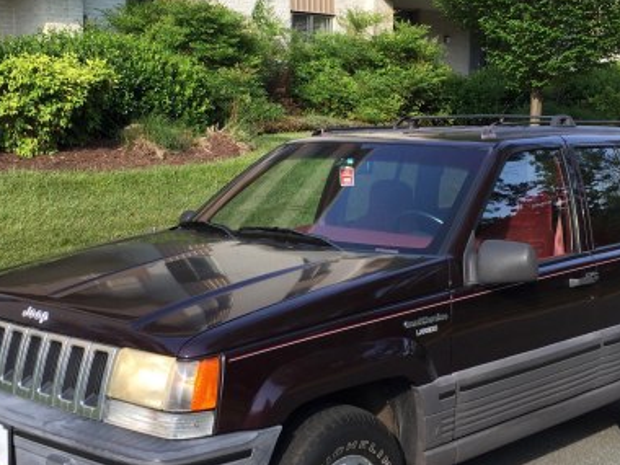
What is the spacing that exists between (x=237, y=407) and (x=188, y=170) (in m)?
8.66

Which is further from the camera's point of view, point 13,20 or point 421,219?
point 13,20

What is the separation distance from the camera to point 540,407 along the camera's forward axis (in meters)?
4.52

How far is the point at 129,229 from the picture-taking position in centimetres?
982

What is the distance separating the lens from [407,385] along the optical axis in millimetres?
3934

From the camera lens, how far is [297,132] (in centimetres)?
1607

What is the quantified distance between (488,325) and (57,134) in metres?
8.73

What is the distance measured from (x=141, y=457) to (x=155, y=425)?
0.14m

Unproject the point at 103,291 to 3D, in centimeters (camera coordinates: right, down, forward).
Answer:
(-80, 23, 380)

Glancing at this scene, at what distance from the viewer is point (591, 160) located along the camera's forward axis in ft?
16.8

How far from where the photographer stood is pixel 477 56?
2556cm

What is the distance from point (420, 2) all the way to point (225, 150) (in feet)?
37.9

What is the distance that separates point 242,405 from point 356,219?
149 centimetres

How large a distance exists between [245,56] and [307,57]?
2309 mm

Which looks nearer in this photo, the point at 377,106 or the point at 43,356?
the point at 43,356

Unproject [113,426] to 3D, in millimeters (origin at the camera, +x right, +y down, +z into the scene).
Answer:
(-669, 660, 3342)

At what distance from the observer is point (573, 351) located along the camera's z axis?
184 inches

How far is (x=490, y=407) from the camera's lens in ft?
13.9

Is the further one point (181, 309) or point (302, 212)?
point (302, 212)

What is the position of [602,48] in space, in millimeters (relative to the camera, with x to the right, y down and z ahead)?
(4519, -2841, 15342)

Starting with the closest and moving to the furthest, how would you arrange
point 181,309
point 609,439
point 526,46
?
1. point 181,309
2. point 609,439
3. point 526,46

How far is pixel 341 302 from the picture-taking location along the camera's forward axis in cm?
363

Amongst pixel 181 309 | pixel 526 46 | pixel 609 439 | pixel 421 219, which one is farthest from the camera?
pixel 526 46
